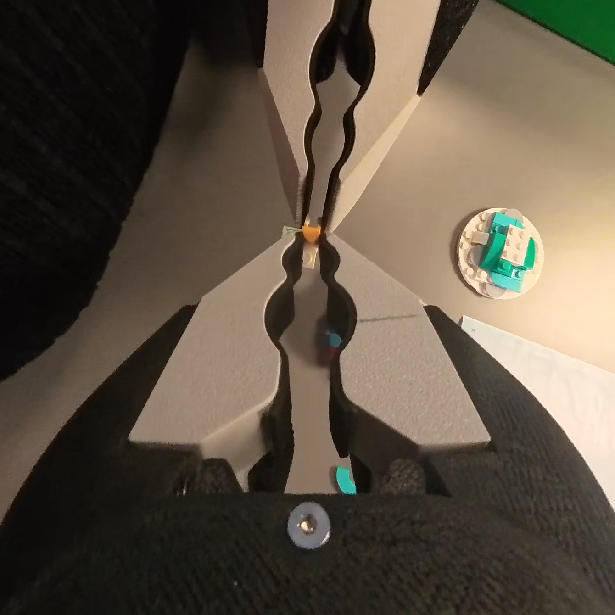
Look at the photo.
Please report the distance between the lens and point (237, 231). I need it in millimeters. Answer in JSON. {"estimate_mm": 237}
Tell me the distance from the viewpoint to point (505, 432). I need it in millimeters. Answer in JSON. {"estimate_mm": 68}
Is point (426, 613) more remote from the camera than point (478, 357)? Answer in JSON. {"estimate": false}
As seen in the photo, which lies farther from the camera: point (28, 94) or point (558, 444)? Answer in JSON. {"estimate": "point (28, 94)"}
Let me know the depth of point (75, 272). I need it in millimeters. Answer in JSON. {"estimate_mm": 167}
